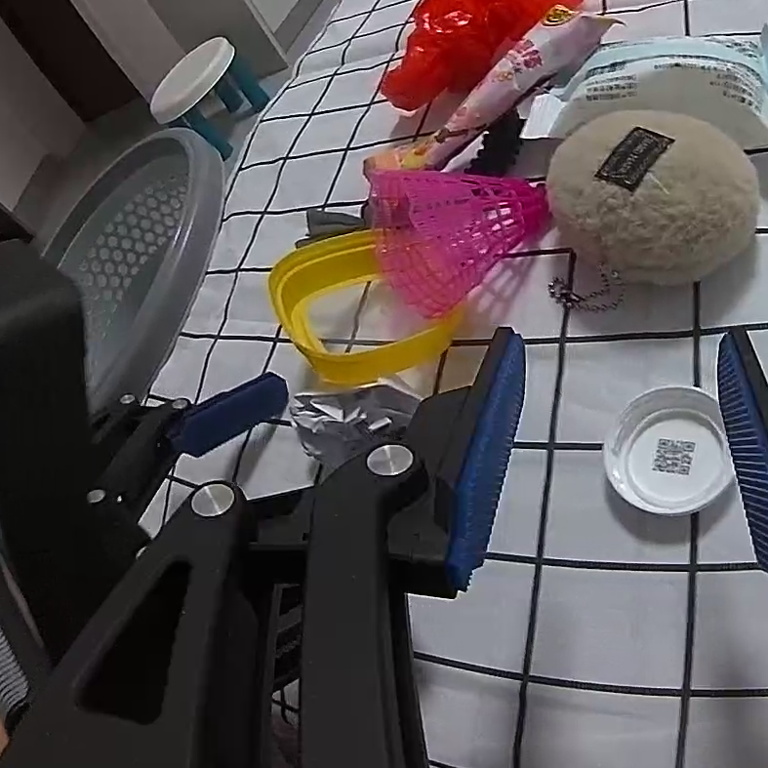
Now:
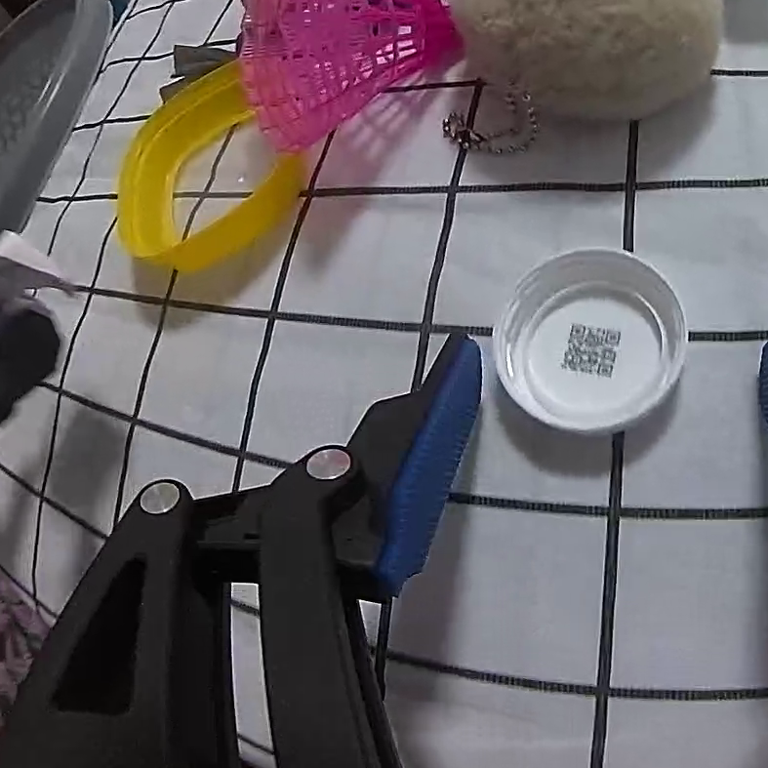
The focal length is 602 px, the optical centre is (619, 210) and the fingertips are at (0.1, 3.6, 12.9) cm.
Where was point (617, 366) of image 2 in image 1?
[693, 467]
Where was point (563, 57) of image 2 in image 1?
[639, 247]
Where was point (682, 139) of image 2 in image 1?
[733, 292]
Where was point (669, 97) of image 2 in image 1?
[721, 262]
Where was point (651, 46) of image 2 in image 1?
[704, 233]
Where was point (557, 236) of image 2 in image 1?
[644, 375]
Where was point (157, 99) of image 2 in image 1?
[289, 250]
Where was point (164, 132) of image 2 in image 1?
[294, 274]
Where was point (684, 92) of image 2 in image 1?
[732, 256]
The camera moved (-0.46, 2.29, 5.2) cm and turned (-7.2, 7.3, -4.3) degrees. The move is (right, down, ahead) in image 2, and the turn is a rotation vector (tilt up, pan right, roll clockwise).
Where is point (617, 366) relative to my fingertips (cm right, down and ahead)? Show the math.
In image 1: (693, 467)
Lens distortion: too large to triangulate
Estimated depth ≈ 12.7 cm
Right of the camera = (x - centre x) · depth / focal length = (617 - 619) · 12.7 / 602 = 0.0 cm
Down from the camera = (y - centre y) · depth / focal length = (366 - 210) · 12.7 / 602 = 3.3 cm
From the fingertips = (right, down, depth) - fingertips = (0.0, 3.3, 12.7) - (0.1, 3.6, 12.9) = (-0.1, -0.3, -0.2) cm
Is that point where the fingertips would close? yes
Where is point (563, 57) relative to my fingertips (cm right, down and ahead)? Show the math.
In image 1: (639, 247)
Lens distortion: small
Corrected for the turn = (639, 247) rotated by (7.2, -7.3, 4.3) degrees = (562, 170)
Parallax in y = 170 - 57 = 113 px
Pixels from centre = 170 - 210 = -40 px
Depth = (focal length · move down - pixels from centre · move ahead) / parallax = (602 · 2.29 - (-40) · 5.2) / 113 = (1378.58 - (-208)) / 113 = 1586.58 / 113 = 14.0 cm
Right of the camera = (x - centre x) · depth / focal length = (563 - 619) · 14.0 / 602 = -1.3 cm
Down from the camera = (y - centre y) · depth / focal length = (57 - 210) · 14.0 / 602 = -3.6 cm
From the fingertips = (right, down, depth) - fingertips = (-1.3, -3.6, 14.0) - (0.1, 3.6, 12.9) = (-1.4, -7.2, 1.1) cm
Is that point where the fingertips would close? no
